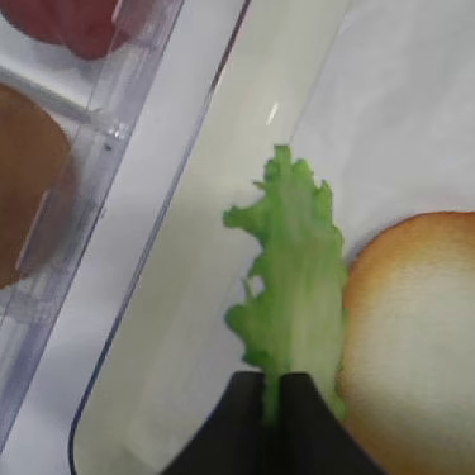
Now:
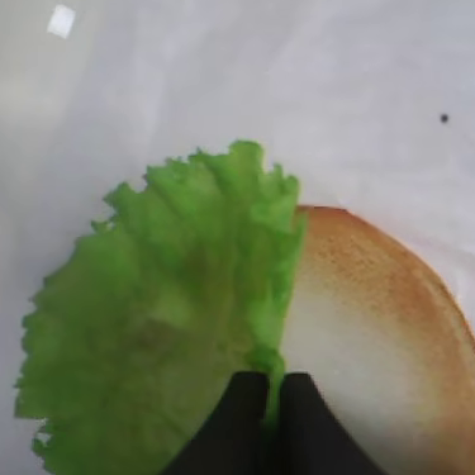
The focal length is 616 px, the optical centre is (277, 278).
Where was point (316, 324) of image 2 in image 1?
[466, 300]
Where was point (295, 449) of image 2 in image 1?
on the gripper
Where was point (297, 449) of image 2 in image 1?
on the gripper
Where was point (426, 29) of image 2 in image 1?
out of view
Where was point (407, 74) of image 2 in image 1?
out of view
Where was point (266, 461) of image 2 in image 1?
on the gripper
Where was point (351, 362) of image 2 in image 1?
out of view
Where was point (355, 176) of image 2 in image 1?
out of view
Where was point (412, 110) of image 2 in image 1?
out of view
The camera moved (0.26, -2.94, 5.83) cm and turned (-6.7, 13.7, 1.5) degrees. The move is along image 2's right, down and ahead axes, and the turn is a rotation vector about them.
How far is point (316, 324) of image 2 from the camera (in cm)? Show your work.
Same point in image 1: (466, 300)
Lens distortion: small
Without the rotation = (466, 300) rotated by (6.7, -13.7, -1.5) degrees = (313, 225)
Parallax in y = 225 - 324 = -99 px
Pixels from centre = 225 - 278 = -53 px
Depth = (focal length * move down - pixels from centre * move ahead) / parallax = (616 * (-2.94) - (-53) * 5.83) / (-99) = (-1811.04 - (-308.99)) / (-99) = -1502.05 / (-99) = 15.2 cm
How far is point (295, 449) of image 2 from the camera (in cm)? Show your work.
Same point in image 1: it moves with the camera, so can't triangulate
Depth by eye: about 8.9 cm
